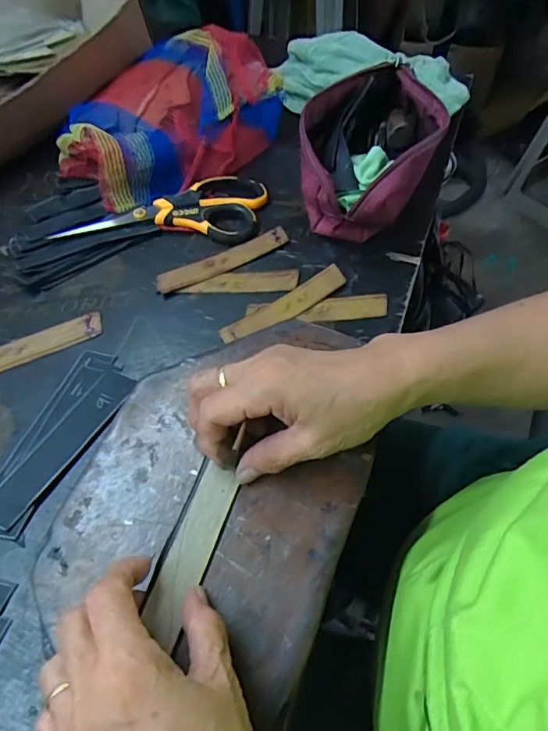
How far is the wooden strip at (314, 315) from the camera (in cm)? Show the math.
Opposite edges: (245, 315), (387, 302)
Actual size ≈ 12.1 cm
Size in pixels = √((387 - 245)² + (315 - 302)²) = 143 px
Focal length ≈ 490 px
Distance = focal length × actual size / size in pixels = 490 × 12.1 / 143 = 41.5 cm
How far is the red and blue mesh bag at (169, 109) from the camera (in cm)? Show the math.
Opposite edges: (59, 167), (275, 85)
Actual size ≈ 24.5 cm
Size in pixels = √((275 - 59)² + (167 - 85)²) = 231 px
Distance = focal length × actual size / size in pixels = 490 × 24.5 / 231 = 52.0 cm
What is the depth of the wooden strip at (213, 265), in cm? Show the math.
Opposite edges: (156, 288), (287, 235)
Actual size ≈ 12.8 cm
Size in pixels = √((287 - 156)² + (288 - 235)²) = 141 px
Distance = focal length × actual size / size in pixels = 490 × 12.8 / 141 = 44.5 cm
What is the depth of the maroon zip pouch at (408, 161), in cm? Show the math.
Opposite edges: (365, 69), (364, 241)
Actual size ≈ 16.6 cm
Size in pixels = √((365 - 364)² + (241 - 69)²) = 172 px
Distance = focal length × actual size / size in pixels = 490 × 16.6 / 172 = 47.3 cm
